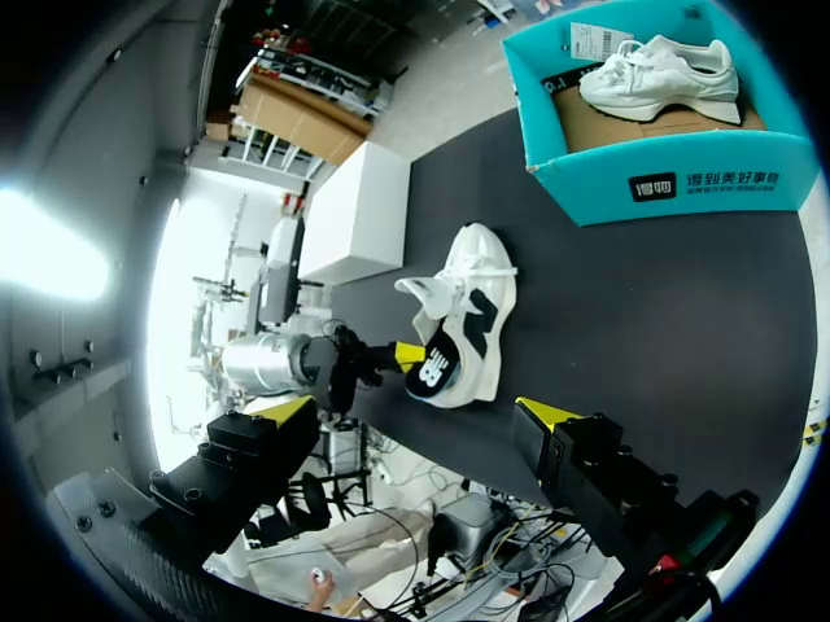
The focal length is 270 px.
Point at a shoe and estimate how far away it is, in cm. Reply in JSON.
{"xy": [468, 301], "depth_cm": 37.4}
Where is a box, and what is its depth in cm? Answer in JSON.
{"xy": [266, 106], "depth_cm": 226.7}
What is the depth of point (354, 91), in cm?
255.0
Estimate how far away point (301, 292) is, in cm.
186.6
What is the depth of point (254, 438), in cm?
6.2
